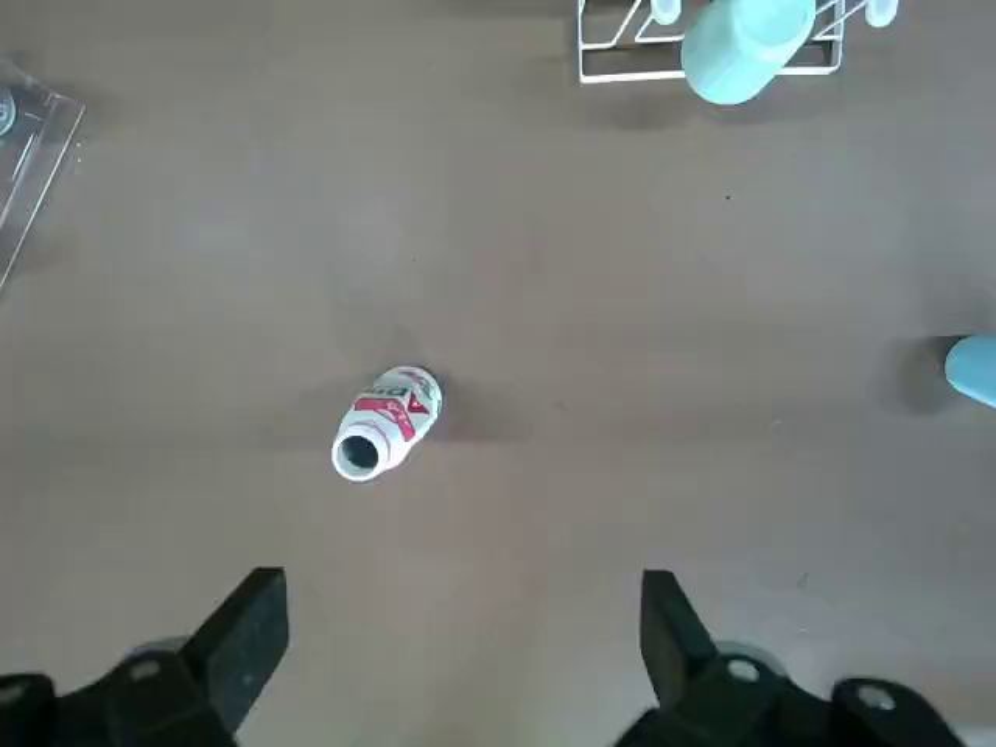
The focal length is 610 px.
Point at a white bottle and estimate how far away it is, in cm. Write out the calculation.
Position in the image: (392, 416)
Opposite edges: (358, 397), (410, 449)
Size in pixels = √((410 − 358)² + (449 − 397)²) = 74 px
True size ≈ 5.7 cm
Distance = focal length × true size / size in pixels = 610 × 5.7 / 74 = 47.0 cm
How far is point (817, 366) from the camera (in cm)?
58.3
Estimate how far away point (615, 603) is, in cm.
63.8
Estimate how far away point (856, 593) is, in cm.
62.6
